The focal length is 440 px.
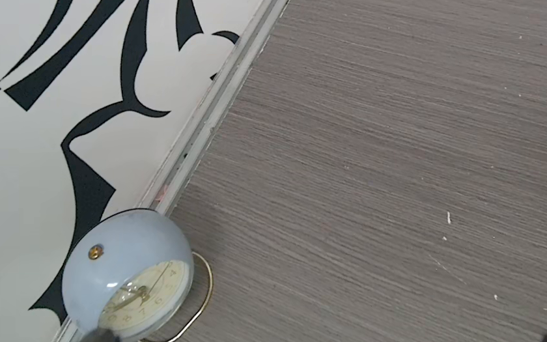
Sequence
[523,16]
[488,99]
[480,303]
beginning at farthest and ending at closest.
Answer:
[523,16] → [488,99] → [480,303]

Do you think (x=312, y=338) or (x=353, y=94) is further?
(x=353, y=94)

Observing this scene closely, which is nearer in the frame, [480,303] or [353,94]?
[480,303]

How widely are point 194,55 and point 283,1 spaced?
4.98 inches

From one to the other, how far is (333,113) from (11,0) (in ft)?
0.913

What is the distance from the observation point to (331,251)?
14.95 inches

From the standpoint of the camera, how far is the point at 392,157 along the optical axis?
404 mm

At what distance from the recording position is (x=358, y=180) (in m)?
0.401

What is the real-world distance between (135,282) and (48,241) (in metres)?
0.128

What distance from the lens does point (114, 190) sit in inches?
18.00

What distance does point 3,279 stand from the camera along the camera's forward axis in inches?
15.00

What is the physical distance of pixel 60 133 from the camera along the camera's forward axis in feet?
1.251

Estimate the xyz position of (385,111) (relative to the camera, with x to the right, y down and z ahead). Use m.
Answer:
(0.114, -0.057, 0.426)

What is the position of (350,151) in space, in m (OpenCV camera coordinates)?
(0.076, -0.019, 0.415)

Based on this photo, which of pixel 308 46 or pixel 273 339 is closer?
pixel 273 339

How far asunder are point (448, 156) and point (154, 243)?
0.857 ft

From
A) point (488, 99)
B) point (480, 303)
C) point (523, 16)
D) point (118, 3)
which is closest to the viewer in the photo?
point (480, 303)

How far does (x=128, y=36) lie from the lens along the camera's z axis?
405 millimetres

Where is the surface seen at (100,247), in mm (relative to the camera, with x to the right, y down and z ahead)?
(-112, 45, 311)

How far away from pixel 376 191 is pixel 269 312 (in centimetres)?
13.2

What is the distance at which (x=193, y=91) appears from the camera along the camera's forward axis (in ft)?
1.667

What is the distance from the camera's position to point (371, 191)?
0.394m
